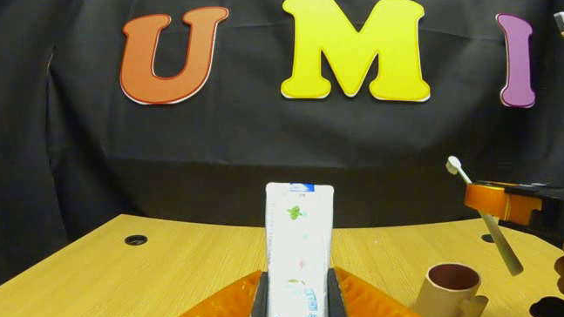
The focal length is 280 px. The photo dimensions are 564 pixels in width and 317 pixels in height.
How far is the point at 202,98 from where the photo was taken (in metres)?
0.60

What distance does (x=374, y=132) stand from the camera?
0.60 m

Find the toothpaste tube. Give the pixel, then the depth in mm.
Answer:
(298,275), 121 mm

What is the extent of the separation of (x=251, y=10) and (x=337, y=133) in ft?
1.32

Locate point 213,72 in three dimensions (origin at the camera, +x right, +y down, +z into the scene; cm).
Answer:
(-16.0, -22.2, 59.9)

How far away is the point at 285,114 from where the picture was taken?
60.4 centimetres

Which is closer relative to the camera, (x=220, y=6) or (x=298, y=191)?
(x=298, y=191)

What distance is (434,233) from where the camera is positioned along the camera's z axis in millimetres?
565

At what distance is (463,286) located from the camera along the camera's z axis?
0.26m

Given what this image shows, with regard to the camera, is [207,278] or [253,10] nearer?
[207,278]

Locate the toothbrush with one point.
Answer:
(485, 218)

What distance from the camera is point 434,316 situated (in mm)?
238

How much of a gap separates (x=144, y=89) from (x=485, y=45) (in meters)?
0.89

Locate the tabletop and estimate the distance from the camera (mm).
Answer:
[112, 284], 340 mm

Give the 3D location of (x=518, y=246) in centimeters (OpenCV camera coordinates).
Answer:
(54.1, 23.5, 43.9)

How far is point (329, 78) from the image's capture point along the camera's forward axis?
59.7 centimetres

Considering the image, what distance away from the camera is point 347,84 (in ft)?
1.95

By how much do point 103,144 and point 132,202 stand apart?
7.25 inches

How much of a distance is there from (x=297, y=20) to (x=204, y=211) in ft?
1.82

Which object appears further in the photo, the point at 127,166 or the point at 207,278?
the point at 127,166
